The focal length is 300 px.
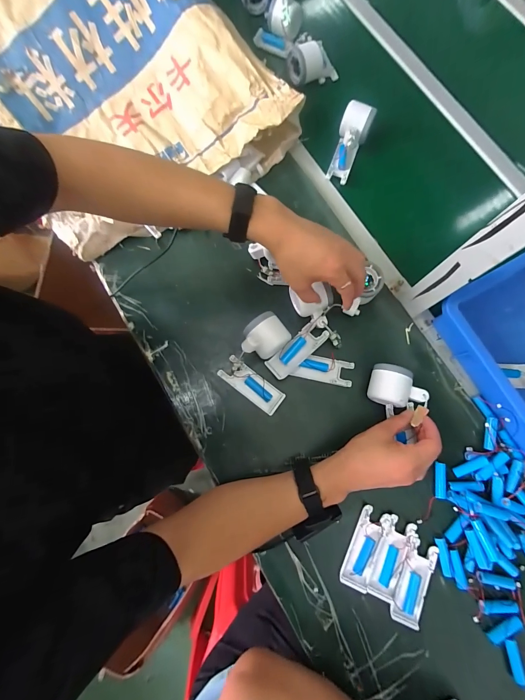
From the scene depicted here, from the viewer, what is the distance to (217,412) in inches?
18.44

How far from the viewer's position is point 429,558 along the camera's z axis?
0.424 m

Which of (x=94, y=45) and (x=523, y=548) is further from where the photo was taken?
(x=94, y=45)

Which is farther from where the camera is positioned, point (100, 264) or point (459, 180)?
point (459, 180)

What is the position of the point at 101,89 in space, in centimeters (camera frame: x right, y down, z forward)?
(-29.3, -48.3, 56.2)

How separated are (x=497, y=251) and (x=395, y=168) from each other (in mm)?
513

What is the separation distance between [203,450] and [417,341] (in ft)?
1.257

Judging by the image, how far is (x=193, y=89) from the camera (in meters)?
0.528

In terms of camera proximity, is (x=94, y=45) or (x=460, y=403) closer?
(x=460, y=403)

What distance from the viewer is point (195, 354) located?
1.617 ft

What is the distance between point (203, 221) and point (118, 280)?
0.242 meters

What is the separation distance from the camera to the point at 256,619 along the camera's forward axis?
586mm

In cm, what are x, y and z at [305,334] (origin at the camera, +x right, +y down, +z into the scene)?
(7.0, -2.8, 46.8)

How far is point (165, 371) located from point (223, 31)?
22.05 inches

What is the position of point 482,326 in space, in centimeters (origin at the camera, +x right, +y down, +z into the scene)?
(38.0, -4.4, 49.4)

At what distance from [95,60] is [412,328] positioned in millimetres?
734

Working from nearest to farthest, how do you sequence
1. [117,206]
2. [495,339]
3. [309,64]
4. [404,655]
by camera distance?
[117,206], [404,655], [495,339], [309,64]

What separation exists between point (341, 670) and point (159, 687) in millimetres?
1050

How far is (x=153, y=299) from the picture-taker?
1.691ft

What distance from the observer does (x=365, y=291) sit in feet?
1.504

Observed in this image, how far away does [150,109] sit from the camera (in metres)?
0.548

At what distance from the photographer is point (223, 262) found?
526 mm

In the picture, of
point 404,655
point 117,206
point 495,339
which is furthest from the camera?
point 495,339
